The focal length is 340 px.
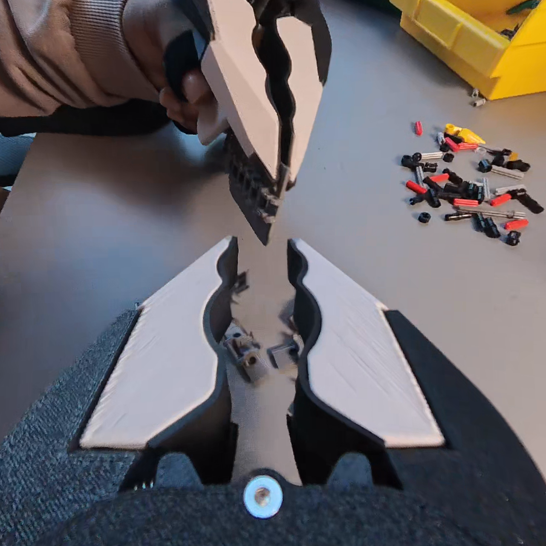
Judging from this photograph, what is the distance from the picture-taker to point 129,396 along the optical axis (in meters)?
0.070

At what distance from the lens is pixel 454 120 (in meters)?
0.319

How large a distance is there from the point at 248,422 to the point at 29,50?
0.303m

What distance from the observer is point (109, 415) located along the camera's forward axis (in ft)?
0.218

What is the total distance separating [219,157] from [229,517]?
275 mm

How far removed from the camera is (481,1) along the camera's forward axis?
0.443m

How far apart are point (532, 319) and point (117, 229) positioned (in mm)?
268

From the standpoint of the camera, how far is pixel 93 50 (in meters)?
0.245

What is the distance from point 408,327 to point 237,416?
11.0cm

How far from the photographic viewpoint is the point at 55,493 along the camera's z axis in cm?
5.4

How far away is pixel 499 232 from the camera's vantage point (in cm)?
23.2

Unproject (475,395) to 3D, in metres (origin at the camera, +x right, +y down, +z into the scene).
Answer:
(0.042, 0.026, 0.072)

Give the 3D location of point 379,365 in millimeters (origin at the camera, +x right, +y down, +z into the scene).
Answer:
(24, 21, 79)

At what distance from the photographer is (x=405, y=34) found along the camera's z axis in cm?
43.0

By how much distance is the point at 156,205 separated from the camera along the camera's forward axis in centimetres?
25.5

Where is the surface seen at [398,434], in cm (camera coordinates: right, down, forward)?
(2.3, 3.0, 6.5)

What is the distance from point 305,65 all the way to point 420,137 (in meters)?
0.171
